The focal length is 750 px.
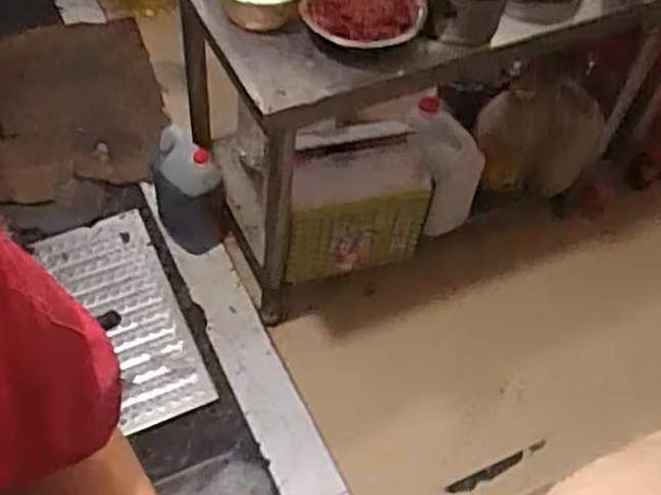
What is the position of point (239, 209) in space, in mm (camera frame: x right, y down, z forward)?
(-211, -87, 1708)

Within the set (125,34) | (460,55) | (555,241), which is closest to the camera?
(460,55)

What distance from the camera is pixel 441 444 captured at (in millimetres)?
1697

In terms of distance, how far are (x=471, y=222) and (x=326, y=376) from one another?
51.6 cm

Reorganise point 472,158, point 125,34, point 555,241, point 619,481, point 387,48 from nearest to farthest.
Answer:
point 619,481 → point 387,48 → point 472,158 → point 555,241 → point 125,34

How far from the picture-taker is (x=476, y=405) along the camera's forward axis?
1709 mm

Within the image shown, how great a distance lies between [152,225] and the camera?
6.001 feet

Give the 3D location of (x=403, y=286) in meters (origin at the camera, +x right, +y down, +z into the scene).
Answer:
(0.171, 0.092, 1.779)

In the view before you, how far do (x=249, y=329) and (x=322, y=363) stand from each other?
19.8cm

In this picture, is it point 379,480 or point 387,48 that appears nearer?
point 387,48

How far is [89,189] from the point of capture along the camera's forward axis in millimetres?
1903

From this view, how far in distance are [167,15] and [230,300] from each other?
3.134ft

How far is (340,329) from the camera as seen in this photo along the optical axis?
178.3 centimetres

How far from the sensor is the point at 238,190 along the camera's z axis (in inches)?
65.75

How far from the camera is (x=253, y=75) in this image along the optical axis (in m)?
1.17

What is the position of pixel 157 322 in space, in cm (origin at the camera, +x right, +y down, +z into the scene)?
(-39.6, 17.1, 169.6)

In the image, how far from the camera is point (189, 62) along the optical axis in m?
1.68

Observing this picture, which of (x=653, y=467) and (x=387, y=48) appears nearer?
(x=653, y=467)

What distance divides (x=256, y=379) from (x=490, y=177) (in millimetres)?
719

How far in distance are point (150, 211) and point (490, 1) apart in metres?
0.98

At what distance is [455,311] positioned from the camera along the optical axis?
174.4 cm

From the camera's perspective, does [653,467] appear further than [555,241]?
No

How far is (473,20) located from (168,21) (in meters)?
1.24
